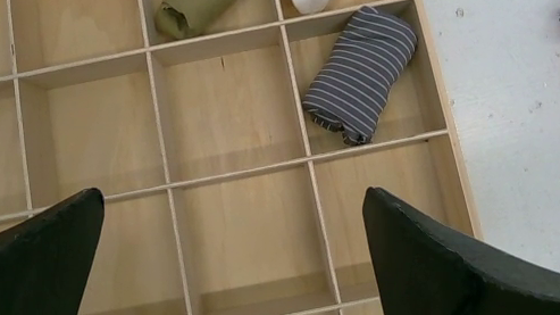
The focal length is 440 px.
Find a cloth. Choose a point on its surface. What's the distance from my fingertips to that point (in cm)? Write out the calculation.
Where the fingertips would meet: pixel (233, 194), depth: about 14.8 cm
Cloth: pixel (345, 99), depth: about 33.7 cm
Forward = object depth - fingertip depth = 33.7 - 14.8 = 18.9 cm
Right of the fingertips: about 7.4 cm
Down from the fingertips: about -4.1 cm
Straight-line distance = sqrt(forward^2 + right^2 + down^2) = sqrt(18.9^2 + 7.4^2 + (-4.1)^2) = 20.7 cm
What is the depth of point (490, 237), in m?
0.37
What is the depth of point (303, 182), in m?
0.37
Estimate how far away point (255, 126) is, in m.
0.38
